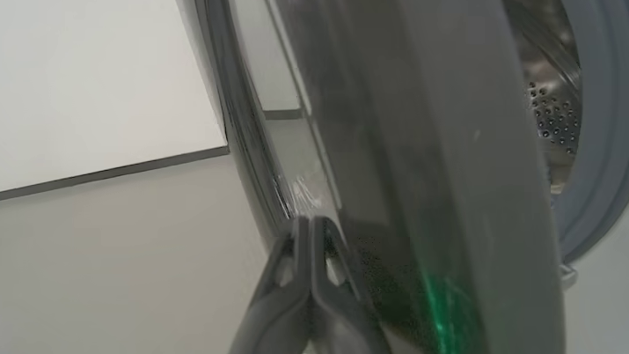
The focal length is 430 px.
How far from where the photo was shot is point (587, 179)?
25.6 cm

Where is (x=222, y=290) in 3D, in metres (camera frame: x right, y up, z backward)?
(-0.226, -0.270, -1.014)

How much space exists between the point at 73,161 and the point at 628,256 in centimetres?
192.4

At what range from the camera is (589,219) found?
26.4 centimetres

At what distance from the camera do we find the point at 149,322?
3.174 feet

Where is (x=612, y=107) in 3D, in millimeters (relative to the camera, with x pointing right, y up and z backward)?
(153, 36, -228)

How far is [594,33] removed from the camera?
22.1 centimetres

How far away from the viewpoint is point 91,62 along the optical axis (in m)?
1.622

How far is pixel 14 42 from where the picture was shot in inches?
64.85

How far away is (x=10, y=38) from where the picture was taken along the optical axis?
1.644 m

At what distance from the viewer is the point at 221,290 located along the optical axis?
101.4cm

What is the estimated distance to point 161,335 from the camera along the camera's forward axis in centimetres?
93.3

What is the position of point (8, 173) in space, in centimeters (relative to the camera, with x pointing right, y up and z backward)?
(-133.5, 1.9, -179.5)
